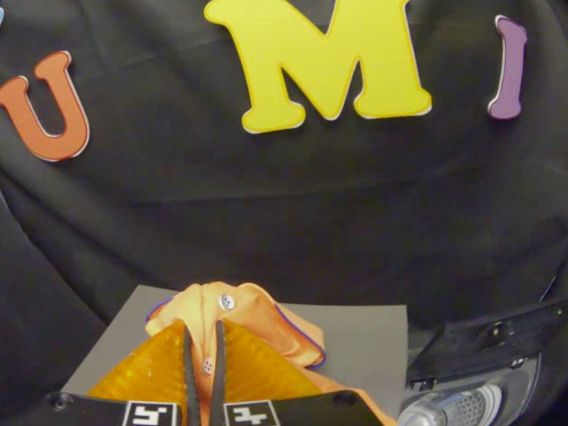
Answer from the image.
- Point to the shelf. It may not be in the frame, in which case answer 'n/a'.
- n/a
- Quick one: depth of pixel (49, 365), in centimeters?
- 64.9 cm or so.
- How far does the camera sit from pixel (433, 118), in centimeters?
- The camera is 51.1 cm from pixel (433, 118).
